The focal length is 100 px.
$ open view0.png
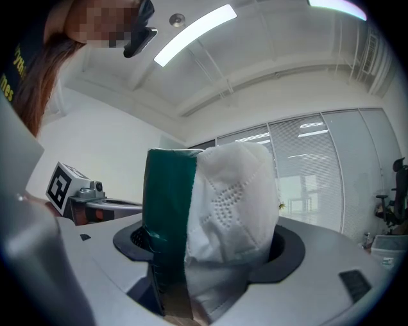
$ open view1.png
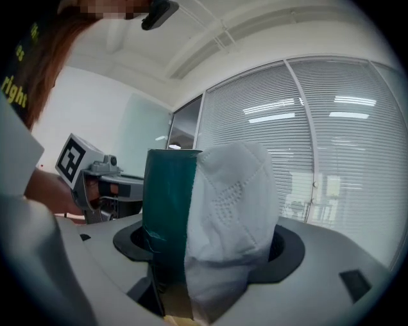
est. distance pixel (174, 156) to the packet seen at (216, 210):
0.05 meters
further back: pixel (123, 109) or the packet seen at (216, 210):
Pixel (123, 109)
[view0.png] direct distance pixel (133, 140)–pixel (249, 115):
2.25 meters
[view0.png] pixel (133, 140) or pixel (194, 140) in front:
Pixel (133, 140)
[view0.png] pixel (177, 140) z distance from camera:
2.33 meters
